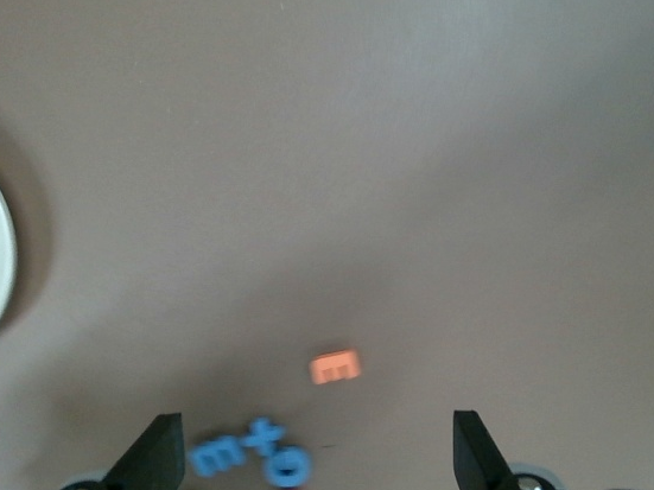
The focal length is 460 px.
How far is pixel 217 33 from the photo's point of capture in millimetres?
322

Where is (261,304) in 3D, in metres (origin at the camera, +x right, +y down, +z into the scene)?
(-0.049, 0.045, 0.348)

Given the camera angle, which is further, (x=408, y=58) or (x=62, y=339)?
(x=62, y=339)

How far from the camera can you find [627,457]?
0.355m

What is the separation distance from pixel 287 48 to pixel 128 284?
20.8cm

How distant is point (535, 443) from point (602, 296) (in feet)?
0.423

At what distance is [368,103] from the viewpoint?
0.325 m

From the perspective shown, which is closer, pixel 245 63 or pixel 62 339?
pixel 245 63

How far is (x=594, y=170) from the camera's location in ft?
1.066

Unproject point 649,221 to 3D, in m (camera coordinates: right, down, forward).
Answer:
(0.240, -0.018, 0.329)

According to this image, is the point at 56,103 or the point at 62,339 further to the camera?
the point at 62,339

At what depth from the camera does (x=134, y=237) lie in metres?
0.345

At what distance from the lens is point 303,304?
347mm

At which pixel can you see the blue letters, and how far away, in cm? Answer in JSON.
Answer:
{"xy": [228, 451], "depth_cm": 36.4}

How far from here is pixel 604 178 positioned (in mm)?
326

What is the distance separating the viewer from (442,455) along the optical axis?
361 millimetres

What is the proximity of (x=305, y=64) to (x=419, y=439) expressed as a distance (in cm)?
29.7
